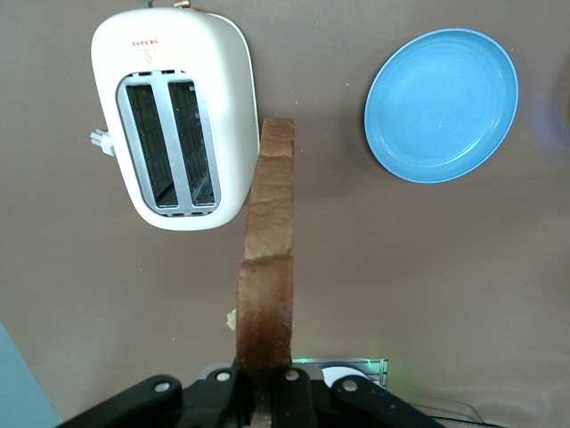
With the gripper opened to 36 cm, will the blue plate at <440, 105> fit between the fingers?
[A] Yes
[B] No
A
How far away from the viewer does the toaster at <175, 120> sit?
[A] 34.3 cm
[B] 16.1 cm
A
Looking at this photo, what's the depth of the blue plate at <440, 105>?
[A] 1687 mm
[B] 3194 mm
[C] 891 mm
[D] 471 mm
D
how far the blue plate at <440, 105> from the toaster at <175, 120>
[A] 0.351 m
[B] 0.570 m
A
